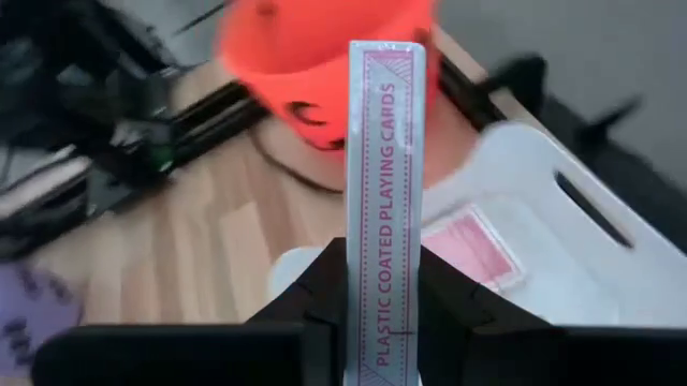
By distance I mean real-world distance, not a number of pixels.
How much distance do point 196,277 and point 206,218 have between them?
0.218 ft

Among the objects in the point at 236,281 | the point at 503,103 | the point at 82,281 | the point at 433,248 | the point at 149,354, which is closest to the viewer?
the point at 149,354

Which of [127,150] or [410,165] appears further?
[127,150]

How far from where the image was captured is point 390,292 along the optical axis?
0.281 ft

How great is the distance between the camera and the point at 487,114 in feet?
0.978

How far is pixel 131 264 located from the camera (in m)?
0.395

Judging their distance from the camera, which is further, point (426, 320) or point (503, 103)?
point (503, 103)

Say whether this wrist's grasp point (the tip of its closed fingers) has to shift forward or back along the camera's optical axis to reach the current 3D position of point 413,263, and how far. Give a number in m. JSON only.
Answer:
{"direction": "back", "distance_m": 0.024}

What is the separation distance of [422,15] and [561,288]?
0.204 metres

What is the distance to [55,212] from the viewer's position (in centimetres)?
45.2

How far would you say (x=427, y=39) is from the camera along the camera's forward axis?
0.854 feet

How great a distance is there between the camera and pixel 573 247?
0.737 feet

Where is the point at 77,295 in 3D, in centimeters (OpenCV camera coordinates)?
(-30.3, 11.5, 39.4)

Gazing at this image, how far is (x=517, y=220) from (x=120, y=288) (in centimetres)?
40.5

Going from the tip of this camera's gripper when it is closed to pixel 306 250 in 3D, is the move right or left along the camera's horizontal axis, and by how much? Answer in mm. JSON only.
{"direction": "left", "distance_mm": 36}

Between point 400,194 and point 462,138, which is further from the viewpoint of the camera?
point 462,138

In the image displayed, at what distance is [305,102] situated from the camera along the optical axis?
25.4 centimetres

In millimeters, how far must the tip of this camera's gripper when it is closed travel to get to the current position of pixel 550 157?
159

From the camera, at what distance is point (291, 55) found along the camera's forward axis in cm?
34.9

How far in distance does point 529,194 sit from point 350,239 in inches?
8.13

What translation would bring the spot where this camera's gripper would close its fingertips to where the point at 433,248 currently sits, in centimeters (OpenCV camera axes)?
(5.6, 2.1, 14.8)

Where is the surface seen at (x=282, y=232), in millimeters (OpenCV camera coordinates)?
(-59, 37, 341)

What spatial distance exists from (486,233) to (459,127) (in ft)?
0.369

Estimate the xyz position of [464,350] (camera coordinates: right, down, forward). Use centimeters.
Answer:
(2.1, 2.8, 6.1)

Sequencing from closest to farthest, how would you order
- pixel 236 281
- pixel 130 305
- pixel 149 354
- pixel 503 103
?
pixel 149 354, pixel 503 103, pixel 236 281, pixel 130 305

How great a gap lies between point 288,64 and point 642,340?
1.166 ft

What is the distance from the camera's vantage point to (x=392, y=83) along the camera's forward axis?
3.36 inches
